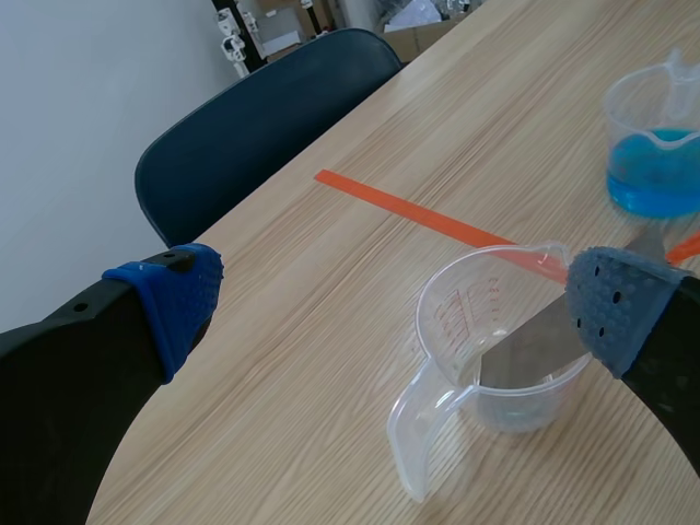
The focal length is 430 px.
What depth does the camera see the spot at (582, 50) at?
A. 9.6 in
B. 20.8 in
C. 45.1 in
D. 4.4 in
B. 20.8 in

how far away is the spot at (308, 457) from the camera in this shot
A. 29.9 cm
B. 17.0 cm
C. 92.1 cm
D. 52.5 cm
A. 29.9 cm

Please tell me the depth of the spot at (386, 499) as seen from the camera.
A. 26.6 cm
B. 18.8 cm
A. 26.6 cm

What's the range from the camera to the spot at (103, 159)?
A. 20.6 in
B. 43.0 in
B. 43.0 in

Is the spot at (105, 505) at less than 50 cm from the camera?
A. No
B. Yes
B. Yes

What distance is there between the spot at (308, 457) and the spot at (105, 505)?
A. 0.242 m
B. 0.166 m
B. 0.166 m

